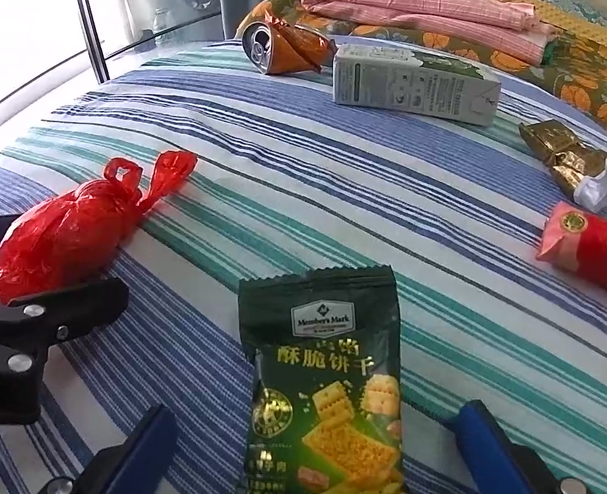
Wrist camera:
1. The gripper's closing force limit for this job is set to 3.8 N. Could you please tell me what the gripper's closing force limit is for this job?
The gripper's closing force limit is 3.8 N.
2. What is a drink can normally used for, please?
A drink can is normally used for holding a beverage.
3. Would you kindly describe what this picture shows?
A gripper is positioned over striped fabric on which various packages and pieces of rubbish are scattered, with folded pink cloth in the background.
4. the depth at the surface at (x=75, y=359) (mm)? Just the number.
125
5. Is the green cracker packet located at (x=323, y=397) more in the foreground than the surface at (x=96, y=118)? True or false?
true
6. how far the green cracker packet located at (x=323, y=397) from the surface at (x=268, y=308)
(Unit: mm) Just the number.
36
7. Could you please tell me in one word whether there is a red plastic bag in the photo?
Yes
